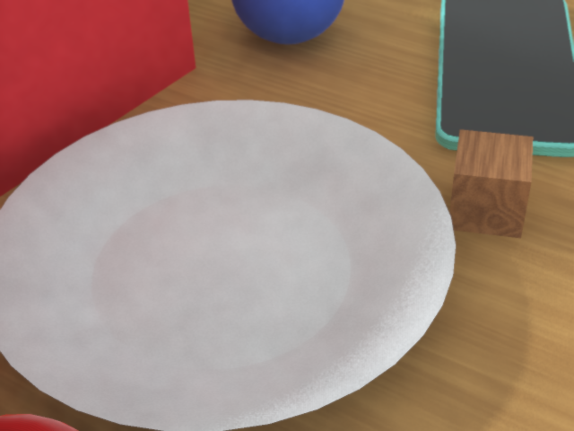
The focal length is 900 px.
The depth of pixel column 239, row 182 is 424 millimeters.
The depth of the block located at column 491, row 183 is 379 millimeters.
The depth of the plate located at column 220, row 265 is 384 millimeters.
